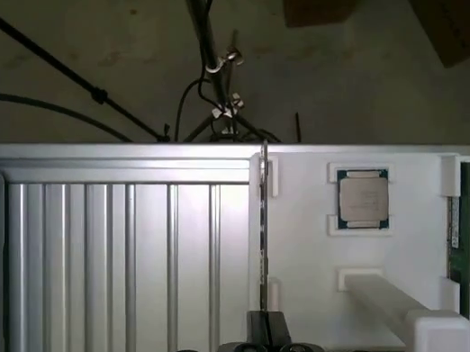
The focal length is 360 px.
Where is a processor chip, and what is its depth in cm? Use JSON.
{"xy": [363, 189], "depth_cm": 30.9}
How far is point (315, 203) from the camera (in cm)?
32.2
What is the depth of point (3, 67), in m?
1.188
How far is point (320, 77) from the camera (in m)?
1.181
